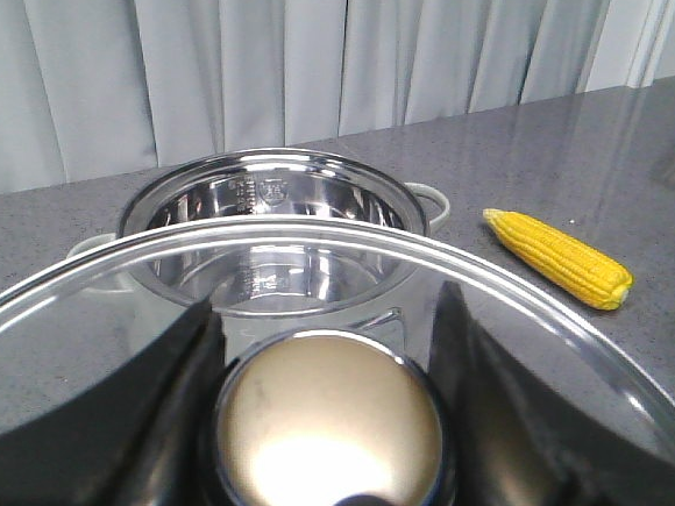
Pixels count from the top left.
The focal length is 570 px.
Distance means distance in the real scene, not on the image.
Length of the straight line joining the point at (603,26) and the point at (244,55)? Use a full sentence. Measured point to point, the point at (603,26) and the point at (244,55) are 27.8 inches apart.
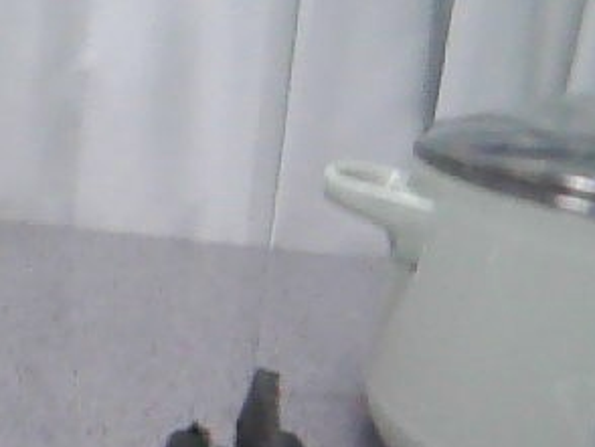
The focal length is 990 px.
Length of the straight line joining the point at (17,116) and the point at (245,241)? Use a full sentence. Measured point to point, the point at (17,116) and the point at (245,241) are 8.0 inches apart.
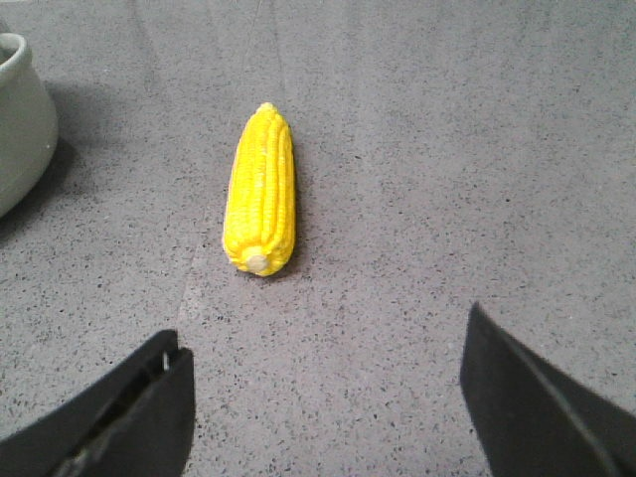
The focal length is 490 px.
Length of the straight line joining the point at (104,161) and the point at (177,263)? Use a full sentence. Measured point to point, the point at (104,161) and the point at (177,263) are 5.9 inches apart.
